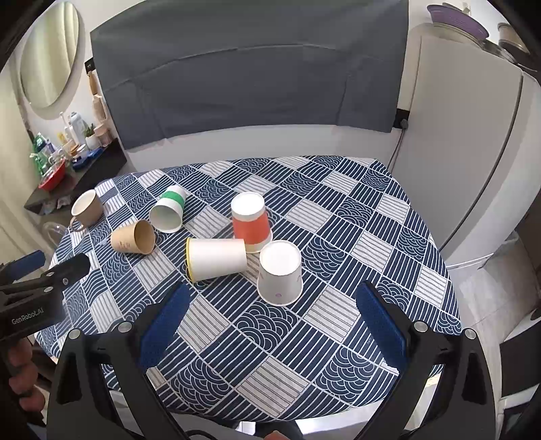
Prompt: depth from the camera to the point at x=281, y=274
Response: roughly 24.2 centimetres

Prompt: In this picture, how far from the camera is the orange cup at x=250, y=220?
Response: roughly 31.3 centimetres

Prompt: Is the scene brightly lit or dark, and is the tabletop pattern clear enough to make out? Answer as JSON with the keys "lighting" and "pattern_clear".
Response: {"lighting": "bright", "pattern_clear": true}

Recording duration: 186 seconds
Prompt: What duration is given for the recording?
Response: The recording's duration is given as 186 seconds.

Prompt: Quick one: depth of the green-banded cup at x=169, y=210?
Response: roughly 38.3 centimetres

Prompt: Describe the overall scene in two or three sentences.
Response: Several cups, some upright and some lying on their sides, are spread over a table with a dark blue and white patterned covering. Black gripper parts reach in from the bottom of the view. A dark grey sheet hangs behind the table, with a white cabinet or fridge-like unit to the right and a cluttered dark surface to the left.

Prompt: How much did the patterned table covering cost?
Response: Can't tell from the photo.

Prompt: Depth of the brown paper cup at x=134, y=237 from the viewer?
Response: roughly 32.0 centimetres

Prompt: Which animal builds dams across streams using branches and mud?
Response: The beaver

